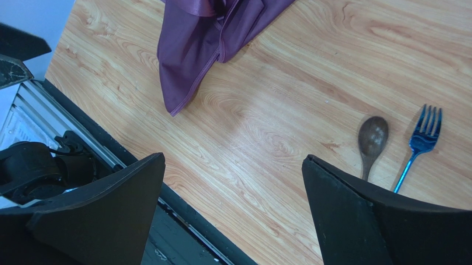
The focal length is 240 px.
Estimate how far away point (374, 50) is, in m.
0.30
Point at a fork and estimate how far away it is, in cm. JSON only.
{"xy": [423, 140], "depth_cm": 26.6}
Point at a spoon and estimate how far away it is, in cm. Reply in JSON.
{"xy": [374, 128], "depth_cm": 29.0}
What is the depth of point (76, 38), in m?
0.51
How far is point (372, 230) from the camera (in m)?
0.07
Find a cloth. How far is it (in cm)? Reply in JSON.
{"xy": [210, 27], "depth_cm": 36.6}
